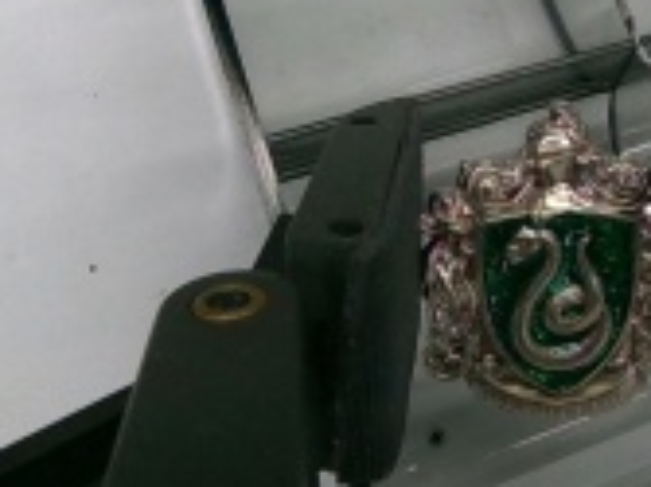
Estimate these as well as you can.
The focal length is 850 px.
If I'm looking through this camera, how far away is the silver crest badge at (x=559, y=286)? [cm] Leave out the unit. 9.1
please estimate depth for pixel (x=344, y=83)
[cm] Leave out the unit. 14.9
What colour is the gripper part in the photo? The gripper part is black or very dark grey.
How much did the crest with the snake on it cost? I can't tell what the crest cost from the photo.
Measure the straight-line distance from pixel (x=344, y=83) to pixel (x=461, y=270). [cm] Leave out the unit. 6.4
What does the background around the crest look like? Pale grey surfaces with dark edges
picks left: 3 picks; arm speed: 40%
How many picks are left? There are 3 picks left.
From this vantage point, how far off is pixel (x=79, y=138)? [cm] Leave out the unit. 14.9
